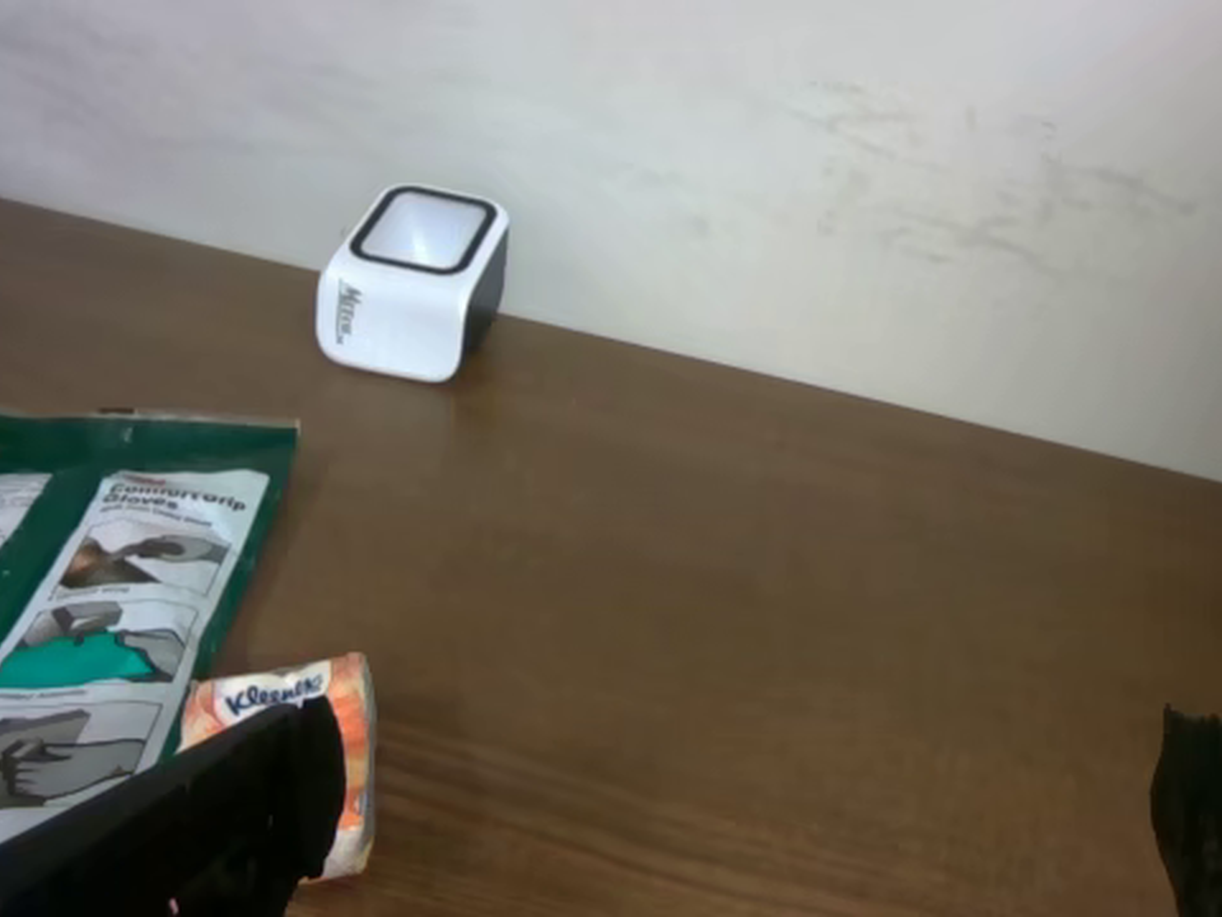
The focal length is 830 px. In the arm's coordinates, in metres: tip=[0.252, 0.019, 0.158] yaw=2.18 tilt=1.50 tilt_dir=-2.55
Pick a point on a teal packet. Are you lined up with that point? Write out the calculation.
Teal packet: at (100, 513)
Going straight down, the gripper lands: below the image
Gap right in the image ≈ -0.234 m
Gap up in the image ≈ 0.215 m
Image right, in the arm's axes = (cos(yaw), sin(yaw)) = (cos(2.18), sin(2.18)) = (-0.572, 0.820)
Image up, in the arm's axes = (-sin(yaw), cos(yaw)) = (-0.820, -0.572)
Move = gap right * image right + gap up * image up = -0.234 * (-0.572, 0.820) + 0.215 * (-0.820, -0.572) = (-0.042, -0.315) m
New position = tip + move = (0.252, 0.019) + (-0.042, -0.315) = (0.210, -0.296) m
Distance to move = sqrt((-0.042)^2 + (-0.315)^2) = 0.318 m
Lined up (within 0.02 m)? 0.318 >= 0.02, so no
